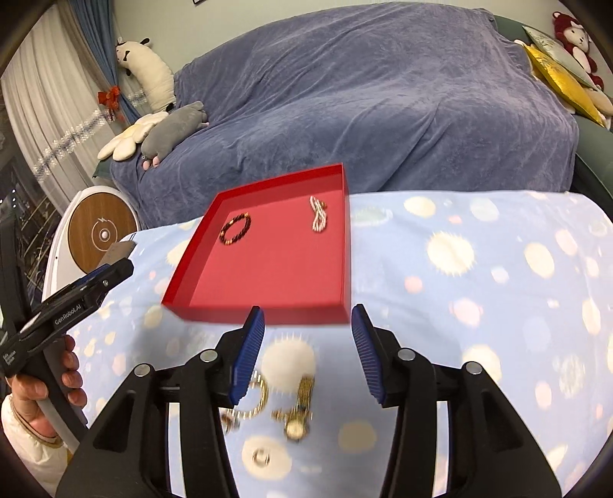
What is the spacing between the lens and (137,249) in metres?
0.48

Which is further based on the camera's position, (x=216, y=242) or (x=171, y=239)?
(x=171, y=239)

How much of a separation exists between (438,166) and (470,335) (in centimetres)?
62.6

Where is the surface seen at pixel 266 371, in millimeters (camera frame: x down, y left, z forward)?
(129, 42, 223)

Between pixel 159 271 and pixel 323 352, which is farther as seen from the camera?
pixel 159 271

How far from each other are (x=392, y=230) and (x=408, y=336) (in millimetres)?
147

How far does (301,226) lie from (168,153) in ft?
3.44

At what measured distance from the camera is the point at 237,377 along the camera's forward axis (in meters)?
0.07

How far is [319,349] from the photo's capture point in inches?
8.88

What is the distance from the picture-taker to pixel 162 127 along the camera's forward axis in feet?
3.13

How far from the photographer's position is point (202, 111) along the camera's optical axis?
3.628 ft

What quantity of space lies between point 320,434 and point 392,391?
0.16 m

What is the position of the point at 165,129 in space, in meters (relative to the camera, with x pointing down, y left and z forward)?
(-0.627, 0.738, 0.958)

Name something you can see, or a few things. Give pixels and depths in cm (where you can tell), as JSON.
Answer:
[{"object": "small ring", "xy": [261, 456]}, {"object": "gold bangle", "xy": [256, 398]}, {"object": "blue sun-print cloth", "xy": [498, 268], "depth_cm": 21.0}, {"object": "gold watch", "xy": [300, 406], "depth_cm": 18.8}]

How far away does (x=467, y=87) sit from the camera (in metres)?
0.58

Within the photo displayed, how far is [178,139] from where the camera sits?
3.334 feet

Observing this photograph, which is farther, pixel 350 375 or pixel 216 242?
pixel 216 242

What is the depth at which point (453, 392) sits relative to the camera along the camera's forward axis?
60mm
